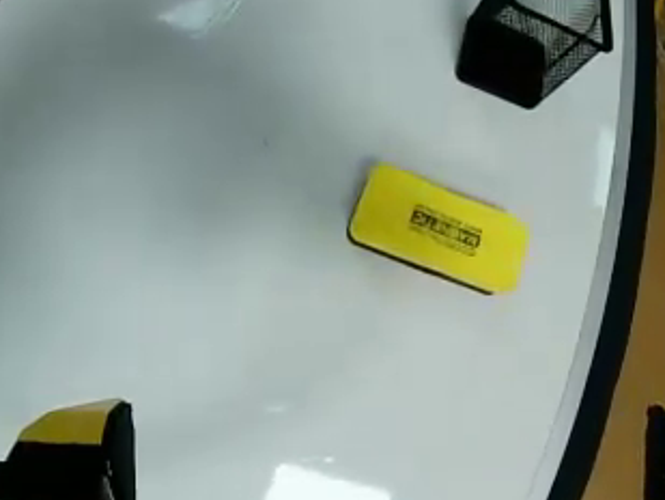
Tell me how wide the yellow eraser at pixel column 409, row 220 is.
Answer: about 5.1 centimetres
